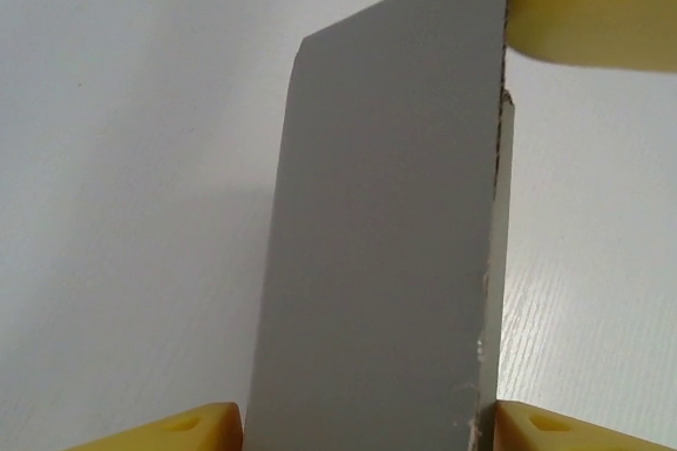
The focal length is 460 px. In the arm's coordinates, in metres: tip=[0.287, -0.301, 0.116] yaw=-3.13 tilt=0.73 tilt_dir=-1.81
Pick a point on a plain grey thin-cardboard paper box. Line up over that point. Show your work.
Plain grey thin-cardboard paper box: at (374, 281)
Spot straight below the gripper: (356, 428)
Gap right in the picture ≈ -0.001 m
Gap up in the picture ≈ 0.026 m
Picture right, in the arm's axes = (cos(yaw), sin(yaw)) = (cos(-3.13), sin(-3.13)) = (-1.000, -0.012)
Picture up, in the arm's axes = (-sin(yaw), cos(yaw)) = (0.012, -1.000)
Move = gap right × picture right + gap up × picture up = -0.001 × (-1.000, -0.012) + 0.026 × (0.012, -1.000) = (0.001, -0.026) m
New position = tip + move = (0.287, -0.301) + (0.001, -0.026) = (0.288, -0.327) m
Distance to move = √(0.001² + (-0.026)²) = 0.026 m
Lined up before moving (within 0.02 m)? 0.026 ≥ 0.02, so no
